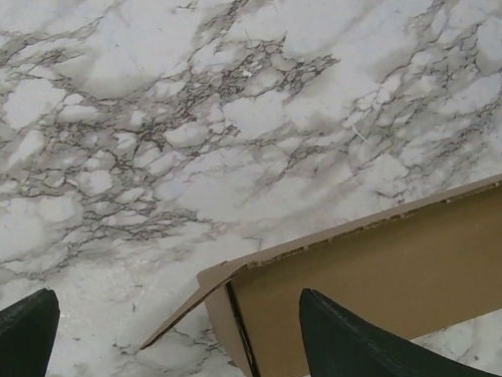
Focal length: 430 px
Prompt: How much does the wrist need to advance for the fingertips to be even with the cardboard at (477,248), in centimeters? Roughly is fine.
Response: 5 cm from the fingertips.

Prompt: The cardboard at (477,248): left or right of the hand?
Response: I'm going with right.

